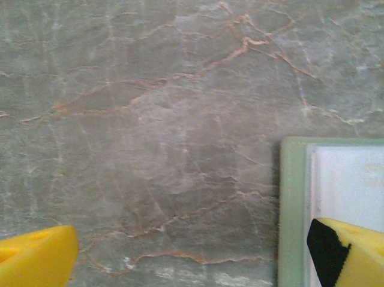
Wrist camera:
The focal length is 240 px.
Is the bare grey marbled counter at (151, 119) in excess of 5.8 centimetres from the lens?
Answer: yes
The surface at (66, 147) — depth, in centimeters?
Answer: The camera is 14.6 centimetres from the surface at (66, 147).
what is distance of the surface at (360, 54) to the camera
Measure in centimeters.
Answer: Around 13.5 centimetres.
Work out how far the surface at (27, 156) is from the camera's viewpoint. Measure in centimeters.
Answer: 14.8 centimetres from the camera.
